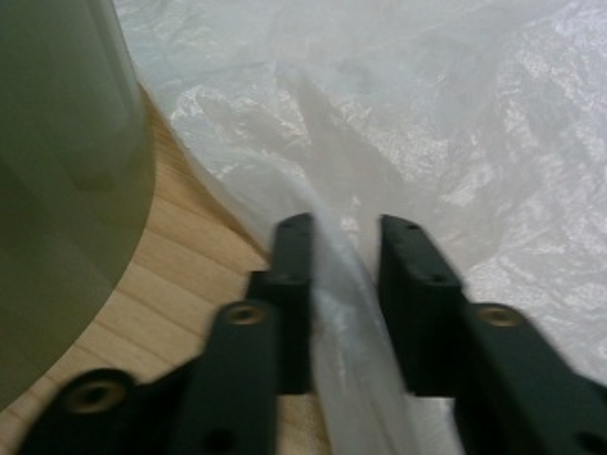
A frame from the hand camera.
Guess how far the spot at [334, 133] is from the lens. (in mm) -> 121 mm.
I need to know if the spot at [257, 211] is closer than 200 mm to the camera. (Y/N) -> Y.
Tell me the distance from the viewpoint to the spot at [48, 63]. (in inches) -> 2.8 in.
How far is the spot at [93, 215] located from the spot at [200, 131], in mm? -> 40 mm.
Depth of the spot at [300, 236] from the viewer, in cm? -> 8.8 cm.
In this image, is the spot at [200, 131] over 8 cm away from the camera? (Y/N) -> Y.
